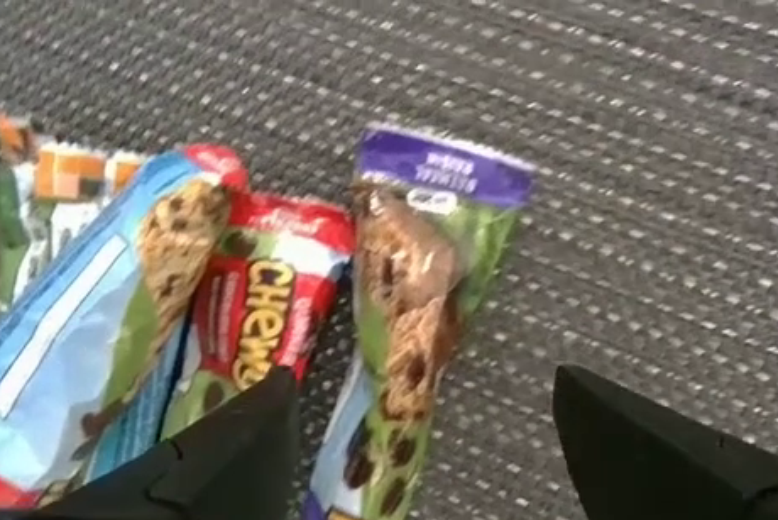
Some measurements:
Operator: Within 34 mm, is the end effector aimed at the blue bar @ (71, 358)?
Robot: No
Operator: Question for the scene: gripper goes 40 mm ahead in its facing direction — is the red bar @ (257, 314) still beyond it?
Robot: No
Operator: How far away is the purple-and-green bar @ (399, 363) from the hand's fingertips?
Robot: 12 mm
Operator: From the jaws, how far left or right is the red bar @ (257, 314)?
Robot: Left by 41 mm
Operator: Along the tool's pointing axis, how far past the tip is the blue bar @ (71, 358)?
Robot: 8 mm
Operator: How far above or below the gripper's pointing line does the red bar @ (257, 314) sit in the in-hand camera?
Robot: Up by 7 mm
